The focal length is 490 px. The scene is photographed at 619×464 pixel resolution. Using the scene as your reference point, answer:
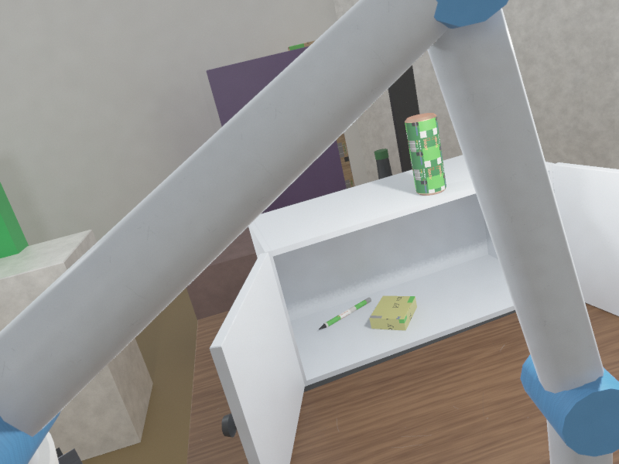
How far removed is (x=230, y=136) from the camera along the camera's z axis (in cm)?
27.5

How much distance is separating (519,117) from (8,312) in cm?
209.0

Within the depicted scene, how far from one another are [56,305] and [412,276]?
3.032ft

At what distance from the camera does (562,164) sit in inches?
32.91

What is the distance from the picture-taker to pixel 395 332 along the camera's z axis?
3.004 ft

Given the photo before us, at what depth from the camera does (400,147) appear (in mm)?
2451

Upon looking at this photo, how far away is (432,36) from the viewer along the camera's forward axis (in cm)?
31.1

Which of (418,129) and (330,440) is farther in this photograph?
(418,129)

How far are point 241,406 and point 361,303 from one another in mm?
524

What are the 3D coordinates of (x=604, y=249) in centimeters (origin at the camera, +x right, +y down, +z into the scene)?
(49.0, 2.9, 80.6)

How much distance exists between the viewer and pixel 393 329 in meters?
0.925

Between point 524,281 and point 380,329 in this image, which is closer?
point 524,281

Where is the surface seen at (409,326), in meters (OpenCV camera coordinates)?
(0.191, 0.181, 0.925)

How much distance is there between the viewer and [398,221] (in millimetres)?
1054

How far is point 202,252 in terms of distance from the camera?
271mm

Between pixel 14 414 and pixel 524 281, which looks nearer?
pixel 14 414

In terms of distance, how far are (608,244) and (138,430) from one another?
206.8cm
